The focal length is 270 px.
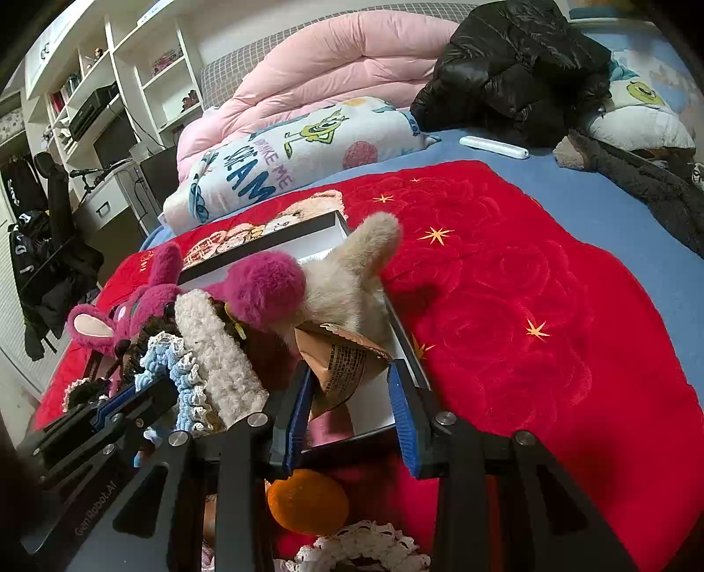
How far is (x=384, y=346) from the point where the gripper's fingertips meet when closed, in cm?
2.5

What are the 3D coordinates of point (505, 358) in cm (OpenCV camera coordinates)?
(9.1, 3.5, 13.8)

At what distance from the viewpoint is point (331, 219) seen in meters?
0.262

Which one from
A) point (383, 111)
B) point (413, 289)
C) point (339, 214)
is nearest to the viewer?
point (413, 289)

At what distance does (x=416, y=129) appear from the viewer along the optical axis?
48.3 cm

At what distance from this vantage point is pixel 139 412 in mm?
101

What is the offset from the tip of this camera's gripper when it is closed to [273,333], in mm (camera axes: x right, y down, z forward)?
(-41, -18, 6)

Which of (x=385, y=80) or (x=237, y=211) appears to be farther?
(x=385, y=80)

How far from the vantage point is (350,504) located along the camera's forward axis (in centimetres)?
10.7

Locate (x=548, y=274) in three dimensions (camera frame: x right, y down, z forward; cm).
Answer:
(15.0, -1.8, 16.5)

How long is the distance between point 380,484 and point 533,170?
19.87 inches

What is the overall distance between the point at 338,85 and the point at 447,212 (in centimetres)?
72.6

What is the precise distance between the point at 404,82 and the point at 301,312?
2.892ft

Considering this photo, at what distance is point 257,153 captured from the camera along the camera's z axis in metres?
0.503

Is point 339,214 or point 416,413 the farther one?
point 339,214

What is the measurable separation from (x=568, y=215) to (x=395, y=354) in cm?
29.6

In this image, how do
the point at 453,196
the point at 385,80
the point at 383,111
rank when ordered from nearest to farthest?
1. the point at 453,196
2. the point at 383,111
3. the point at 385,80

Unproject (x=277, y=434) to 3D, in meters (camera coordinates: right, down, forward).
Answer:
(-0.022, 0.042, 0.074)

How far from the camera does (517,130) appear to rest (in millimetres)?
401

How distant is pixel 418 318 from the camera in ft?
0.605

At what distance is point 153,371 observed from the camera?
0.120m

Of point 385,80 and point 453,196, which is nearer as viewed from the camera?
point 453,196

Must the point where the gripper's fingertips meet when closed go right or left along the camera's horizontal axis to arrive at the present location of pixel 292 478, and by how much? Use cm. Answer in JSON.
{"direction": "left", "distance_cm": 2.7}

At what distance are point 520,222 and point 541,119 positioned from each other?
397 millimetres

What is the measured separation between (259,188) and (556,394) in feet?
1.856

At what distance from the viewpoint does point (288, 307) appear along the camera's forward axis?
0.127 metres

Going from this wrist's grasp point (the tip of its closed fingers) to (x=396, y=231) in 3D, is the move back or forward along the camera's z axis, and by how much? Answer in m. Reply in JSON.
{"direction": "forward", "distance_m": 0.022}
